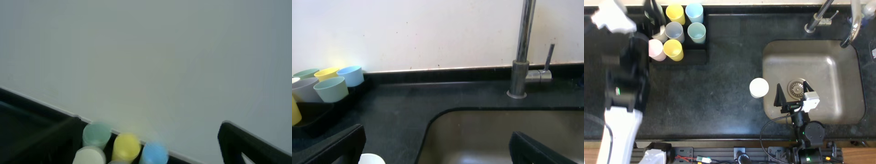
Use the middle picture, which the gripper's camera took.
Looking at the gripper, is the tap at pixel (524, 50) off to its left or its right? right
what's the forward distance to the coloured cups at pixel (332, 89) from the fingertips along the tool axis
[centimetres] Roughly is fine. 26
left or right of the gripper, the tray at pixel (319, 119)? left
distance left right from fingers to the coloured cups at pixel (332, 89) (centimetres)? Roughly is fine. 28 to the left
